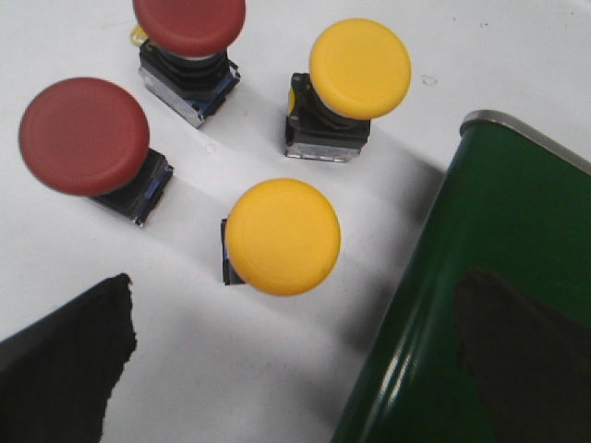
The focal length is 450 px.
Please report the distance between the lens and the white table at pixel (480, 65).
26.3 cm

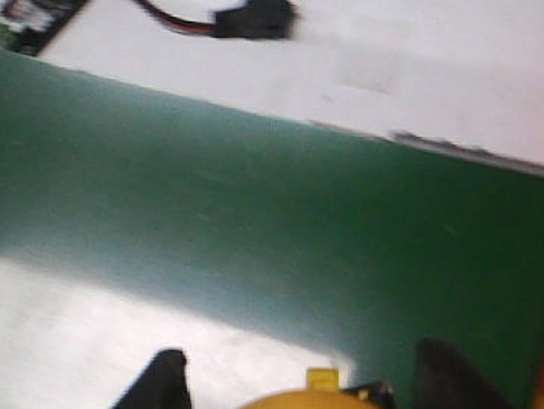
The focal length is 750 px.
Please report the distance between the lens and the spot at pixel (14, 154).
30.3 cm

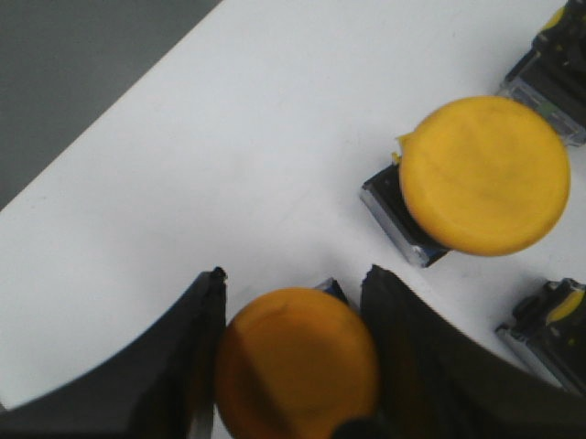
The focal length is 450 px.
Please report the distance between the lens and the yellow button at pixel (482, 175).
10.2 cm

